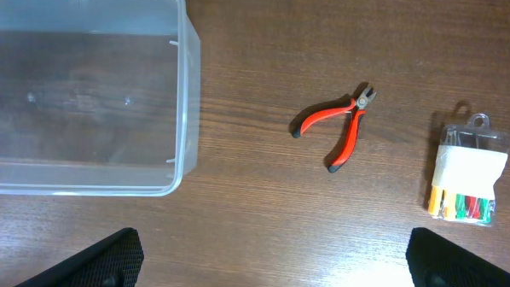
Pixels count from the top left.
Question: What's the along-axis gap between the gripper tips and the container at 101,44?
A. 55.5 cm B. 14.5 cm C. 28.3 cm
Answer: C

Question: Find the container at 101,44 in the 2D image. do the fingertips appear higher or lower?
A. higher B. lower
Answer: B

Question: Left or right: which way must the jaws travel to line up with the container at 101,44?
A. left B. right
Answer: A

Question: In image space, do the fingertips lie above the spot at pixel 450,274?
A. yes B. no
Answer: A

